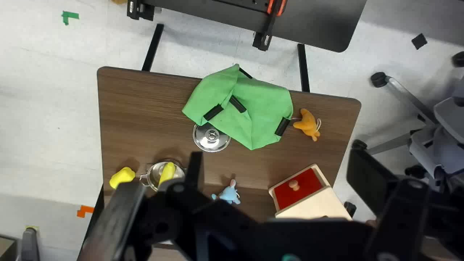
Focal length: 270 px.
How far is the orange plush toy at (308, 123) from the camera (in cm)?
62.5
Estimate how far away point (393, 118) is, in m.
1.361
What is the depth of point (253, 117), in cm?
61.0
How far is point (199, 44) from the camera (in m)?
1.242
